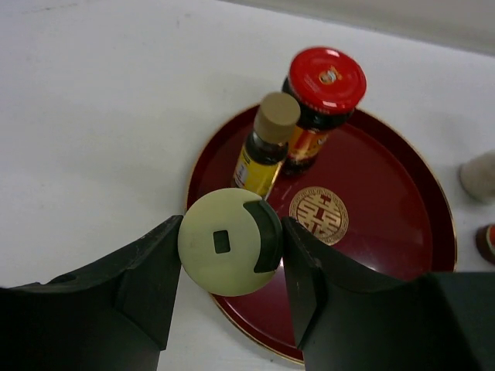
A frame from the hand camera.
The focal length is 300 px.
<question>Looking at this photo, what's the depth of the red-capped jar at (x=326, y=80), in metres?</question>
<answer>0.242 metres</answer>
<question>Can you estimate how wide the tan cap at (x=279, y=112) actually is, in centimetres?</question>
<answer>2.6 centimetres</answer>
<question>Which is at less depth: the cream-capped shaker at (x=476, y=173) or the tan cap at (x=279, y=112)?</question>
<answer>The tan cap</answer>
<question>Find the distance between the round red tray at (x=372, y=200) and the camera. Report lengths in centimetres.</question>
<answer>36.1 centimetres</answer>
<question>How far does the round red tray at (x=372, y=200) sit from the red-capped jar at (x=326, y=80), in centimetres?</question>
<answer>18.0 centimetres</answer>
